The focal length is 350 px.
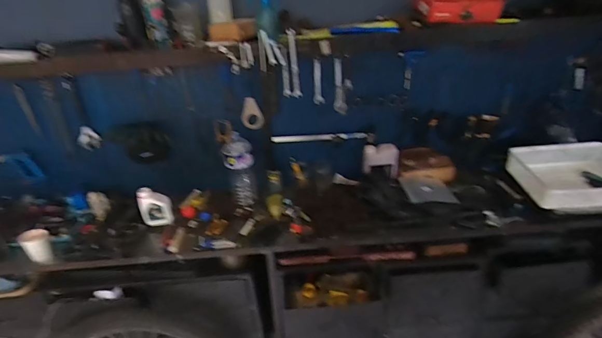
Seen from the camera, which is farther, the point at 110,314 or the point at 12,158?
the point at 12,158

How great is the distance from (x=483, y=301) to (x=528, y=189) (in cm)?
49.9

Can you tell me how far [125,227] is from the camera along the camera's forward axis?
127.4 centimetres

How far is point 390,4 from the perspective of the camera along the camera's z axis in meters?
1.623

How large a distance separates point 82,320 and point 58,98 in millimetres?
827

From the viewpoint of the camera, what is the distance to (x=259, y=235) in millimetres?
1189

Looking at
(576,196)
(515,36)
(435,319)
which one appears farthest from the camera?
(435,319)

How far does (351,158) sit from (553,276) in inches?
33.76

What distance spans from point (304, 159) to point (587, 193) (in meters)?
0.959

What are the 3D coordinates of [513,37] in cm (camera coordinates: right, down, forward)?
(76.4, -47.3, 125.1)

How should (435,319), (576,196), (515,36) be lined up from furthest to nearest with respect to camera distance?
1. (435,319)
2. (515,36)
3. (576,196)

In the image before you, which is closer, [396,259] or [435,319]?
[396,259]

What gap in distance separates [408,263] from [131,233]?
39.78 inches

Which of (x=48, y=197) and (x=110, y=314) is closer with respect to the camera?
(x=110, y=314)

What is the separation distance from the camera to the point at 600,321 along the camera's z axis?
1364 mm

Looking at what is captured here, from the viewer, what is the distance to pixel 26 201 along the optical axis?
143.4 centimetres

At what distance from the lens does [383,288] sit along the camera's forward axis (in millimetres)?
1256

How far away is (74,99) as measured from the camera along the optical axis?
132.0cm

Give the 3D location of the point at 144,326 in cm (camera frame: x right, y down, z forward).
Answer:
(-56.3, 56.8, 125.1)

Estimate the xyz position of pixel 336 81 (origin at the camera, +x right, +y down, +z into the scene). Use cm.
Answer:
(13.3, -32.7, 130.2)

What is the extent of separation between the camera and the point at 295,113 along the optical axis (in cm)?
135.9

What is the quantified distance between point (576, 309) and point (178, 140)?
1.715 metres

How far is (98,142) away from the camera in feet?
4.585
